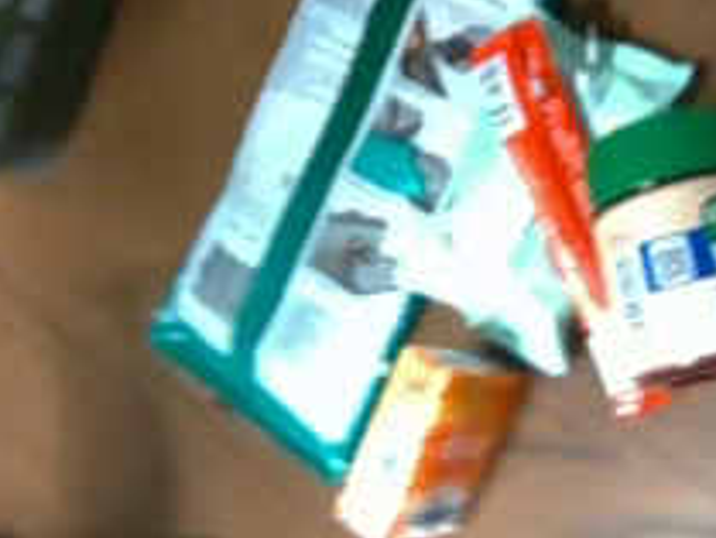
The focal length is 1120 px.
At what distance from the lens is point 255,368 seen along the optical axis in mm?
530

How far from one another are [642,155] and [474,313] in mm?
116

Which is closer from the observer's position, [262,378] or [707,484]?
[707,484]

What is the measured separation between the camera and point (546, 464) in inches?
17.47

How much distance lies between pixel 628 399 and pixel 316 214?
6.82 inches

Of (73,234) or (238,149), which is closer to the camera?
(238,149)

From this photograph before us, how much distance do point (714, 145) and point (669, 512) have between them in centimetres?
14.4

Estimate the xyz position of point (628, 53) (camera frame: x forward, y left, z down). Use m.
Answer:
(0.423, -0.106, -0.085)

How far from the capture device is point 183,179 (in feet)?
1.960

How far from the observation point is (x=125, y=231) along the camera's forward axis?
62.3 centimetres

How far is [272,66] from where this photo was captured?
56.5 centimetres

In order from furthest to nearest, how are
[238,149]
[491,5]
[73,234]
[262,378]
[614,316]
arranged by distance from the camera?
[73,234] > [238,149] > [262,378] > [491,5] > [614,316]

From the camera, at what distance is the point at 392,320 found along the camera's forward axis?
19.04 inches

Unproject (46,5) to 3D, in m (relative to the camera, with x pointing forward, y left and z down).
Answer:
(0.613, 0.160, -0.139)

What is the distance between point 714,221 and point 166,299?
1.034ft

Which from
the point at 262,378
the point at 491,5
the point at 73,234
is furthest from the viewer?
the point at 73,234

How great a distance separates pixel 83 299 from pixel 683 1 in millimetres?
370

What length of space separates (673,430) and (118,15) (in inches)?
15.74

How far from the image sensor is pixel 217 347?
1.799 ft

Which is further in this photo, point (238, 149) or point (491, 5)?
point (238, 149)

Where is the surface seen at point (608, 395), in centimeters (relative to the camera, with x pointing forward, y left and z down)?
(42.7, -9.8, 5.0)

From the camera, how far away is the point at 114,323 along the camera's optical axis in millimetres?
622

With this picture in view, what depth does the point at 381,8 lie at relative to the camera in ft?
1.657
